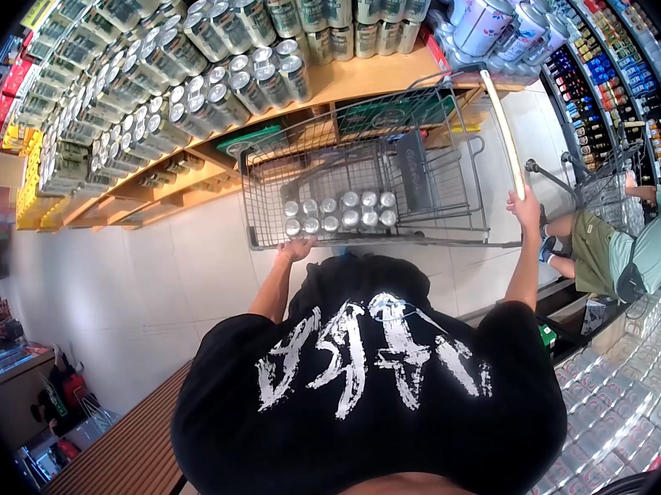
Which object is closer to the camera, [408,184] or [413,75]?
[413,75]

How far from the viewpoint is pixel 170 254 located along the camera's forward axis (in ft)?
4.670

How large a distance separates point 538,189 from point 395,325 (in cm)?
157.5

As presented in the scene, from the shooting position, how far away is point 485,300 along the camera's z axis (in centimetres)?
136.5

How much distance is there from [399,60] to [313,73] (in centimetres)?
27.7

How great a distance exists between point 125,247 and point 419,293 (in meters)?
1.955

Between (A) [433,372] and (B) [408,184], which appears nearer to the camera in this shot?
(A) [433,372]

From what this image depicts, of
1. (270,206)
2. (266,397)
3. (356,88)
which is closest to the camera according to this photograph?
(266,397)

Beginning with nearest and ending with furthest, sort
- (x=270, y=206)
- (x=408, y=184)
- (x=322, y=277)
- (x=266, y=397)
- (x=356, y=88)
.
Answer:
(x=266, y=397) → (x=322, y=277) → (x=356, y=88) → (x=408, y=184) → (x=270, y=206)

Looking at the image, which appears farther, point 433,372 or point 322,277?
point 322,277

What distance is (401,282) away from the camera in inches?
22.70

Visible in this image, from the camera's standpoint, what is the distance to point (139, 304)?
4.993 ft

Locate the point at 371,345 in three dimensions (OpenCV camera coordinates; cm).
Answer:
(5.3, 12.8, 31.2)

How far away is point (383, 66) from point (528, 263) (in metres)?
0.675

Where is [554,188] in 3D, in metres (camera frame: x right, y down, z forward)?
(1.484, -0.394, 1.151)

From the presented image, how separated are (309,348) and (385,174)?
835mm

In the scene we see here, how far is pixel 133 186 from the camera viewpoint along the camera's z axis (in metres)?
0.894

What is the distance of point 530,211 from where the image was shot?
0.428 m

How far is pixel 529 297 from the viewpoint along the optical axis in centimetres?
37.4

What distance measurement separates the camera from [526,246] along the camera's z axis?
1.378ft

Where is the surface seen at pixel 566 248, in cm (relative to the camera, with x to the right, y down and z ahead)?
(170.8, 1.1, 124.0)

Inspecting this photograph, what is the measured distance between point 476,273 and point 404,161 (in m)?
0.950

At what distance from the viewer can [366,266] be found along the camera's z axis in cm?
62.7
